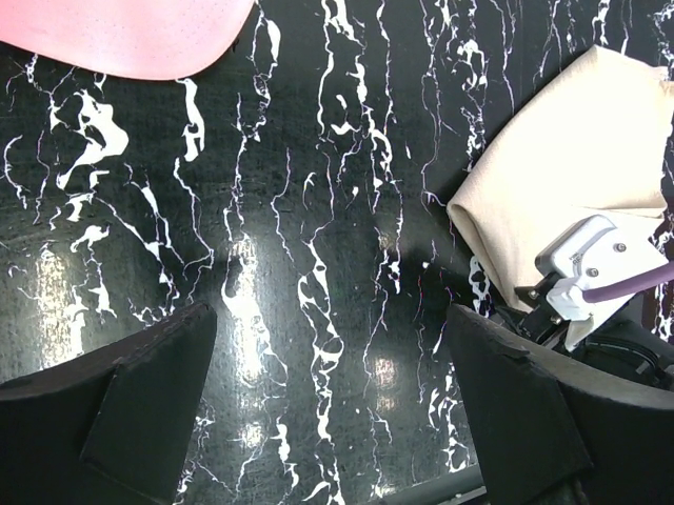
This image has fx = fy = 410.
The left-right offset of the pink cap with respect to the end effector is 11.2 cm left.
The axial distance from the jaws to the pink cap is 16.0 cm.
